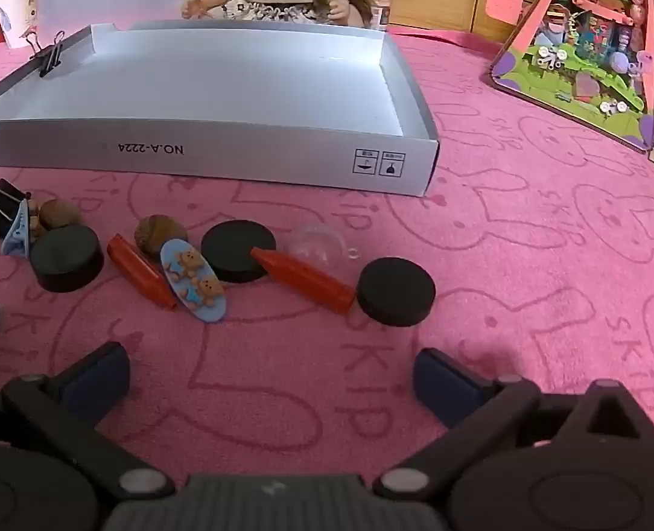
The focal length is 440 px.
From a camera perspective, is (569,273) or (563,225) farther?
(563,225)

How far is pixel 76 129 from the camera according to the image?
0.685 feet

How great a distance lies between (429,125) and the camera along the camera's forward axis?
0.795 ft

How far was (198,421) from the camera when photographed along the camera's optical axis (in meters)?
0.140

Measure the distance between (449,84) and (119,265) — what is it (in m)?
0.345

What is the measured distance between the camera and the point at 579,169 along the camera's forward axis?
304 mm

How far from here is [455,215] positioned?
238 millimetres

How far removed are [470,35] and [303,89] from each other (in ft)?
1.027

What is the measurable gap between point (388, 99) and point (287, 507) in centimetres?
33.1

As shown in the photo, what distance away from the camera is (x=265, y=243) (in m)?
0.196

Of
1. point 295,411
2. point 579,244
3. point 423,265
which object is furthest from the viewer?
point 579,244

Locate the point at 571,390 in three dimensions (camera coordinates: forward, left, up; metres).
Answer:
(0.162, -0.102, -0.052)

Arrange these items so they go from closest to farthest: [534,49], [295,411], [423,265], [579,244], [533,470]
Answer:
1. [533,470]
2. [295,411]
3. [423,265]
4. [579,244]
5. [534,49]

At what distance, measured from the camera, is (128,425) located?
0.134 m

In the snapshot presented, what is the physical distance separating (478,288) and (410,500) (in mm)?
156

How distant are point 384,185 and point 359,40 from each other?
22.4 centimetres

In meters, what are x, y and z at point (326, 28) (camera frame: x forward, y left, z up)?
(0.380, -0.004, 0.220)

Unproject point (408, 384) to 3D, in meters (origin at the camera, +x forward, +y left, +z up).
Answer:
(0.160, -0.030, -0.044)

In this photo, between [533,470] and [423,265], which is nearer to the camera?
[533,470]

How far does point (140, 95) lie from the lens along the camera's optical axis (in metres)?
0.306

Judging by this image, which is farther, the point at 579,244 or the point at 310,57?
the point at 310,57

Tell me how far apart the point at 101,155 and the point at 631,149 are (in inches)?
17.71

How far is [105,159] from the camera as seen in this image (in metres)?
0.224
